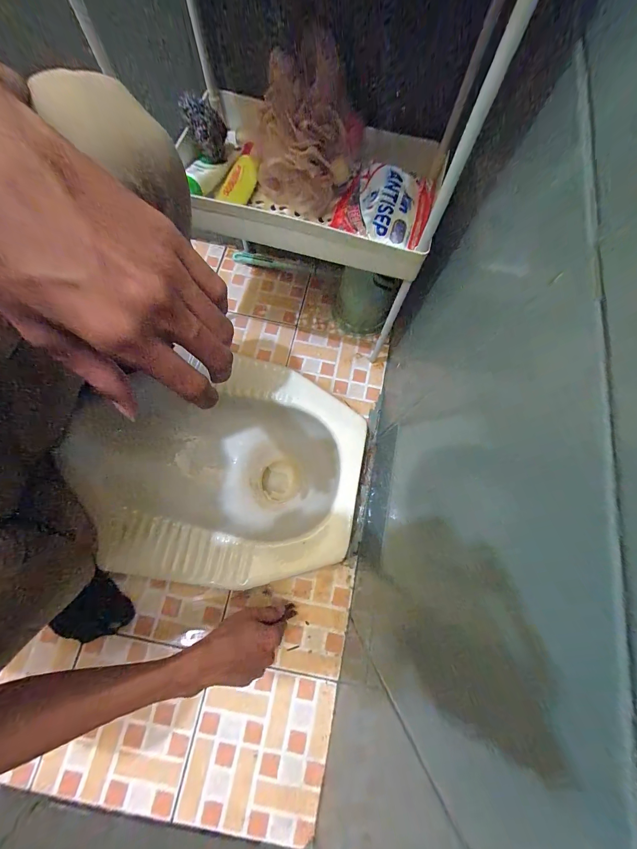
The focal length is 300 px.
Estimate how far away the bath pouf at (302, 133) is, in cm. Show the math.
Edge pixels: (329, 31), (295, 214)
True size ≈ 23.4 cm
Size in pixels = sqrt((329 - 295)^2 + (214 - 31)^2) = 186 px
Depth = focal length * true size / size in pixels = 300 * 23.4 / 186 = 37.7 cm
